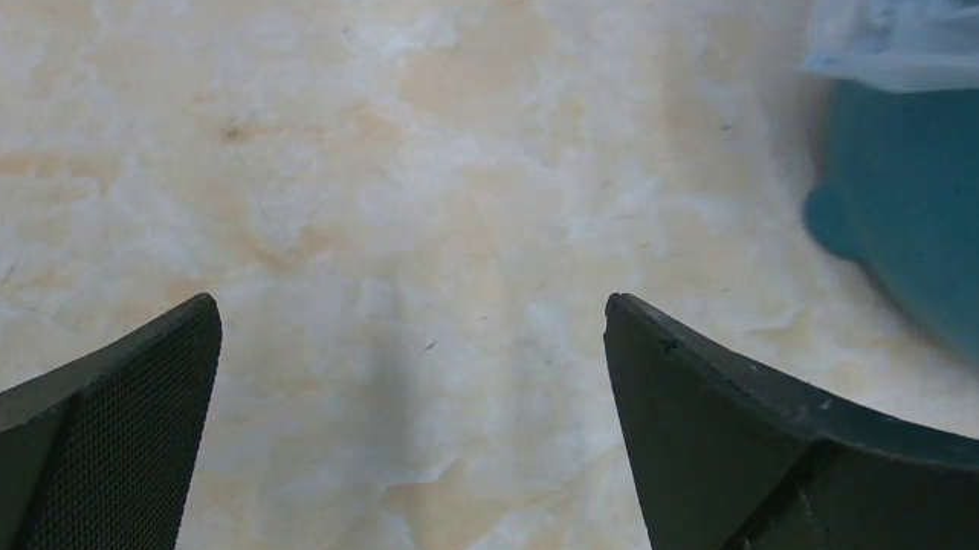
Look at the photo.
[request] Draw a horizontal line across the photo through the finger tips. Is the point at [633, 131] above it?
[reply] Yes.
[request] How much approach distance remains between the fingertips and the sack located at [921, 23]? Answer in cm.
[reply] 7.3 cm.
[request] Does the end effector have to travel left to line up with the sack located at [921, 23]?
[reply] No.
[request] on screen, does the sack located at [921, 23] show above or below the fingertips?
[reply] Above.
